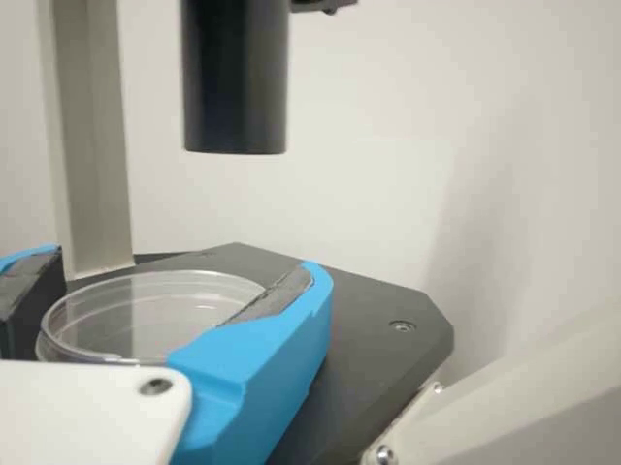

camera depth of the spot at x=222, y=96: 0.17 m.
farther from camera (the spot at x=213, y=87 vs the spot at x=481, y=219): The spot at x=481, y=219.
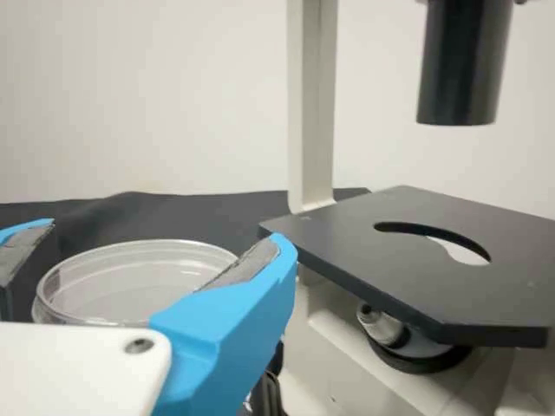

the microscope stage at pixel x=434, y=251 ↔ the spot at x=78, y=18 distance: 1.08 m.
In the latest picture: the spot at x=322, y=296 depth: 0.33 m.
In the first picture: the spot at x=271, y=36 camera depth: 0.17 m.
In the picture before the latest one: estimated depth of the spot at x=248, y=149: 0.18 m.
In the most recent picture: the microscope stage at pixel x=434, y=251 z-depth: 0.24 m.
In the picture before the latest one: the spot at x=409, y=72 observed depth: 0.63 m.
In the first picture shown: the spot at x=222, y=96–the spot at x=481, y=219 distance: 0.54 m.
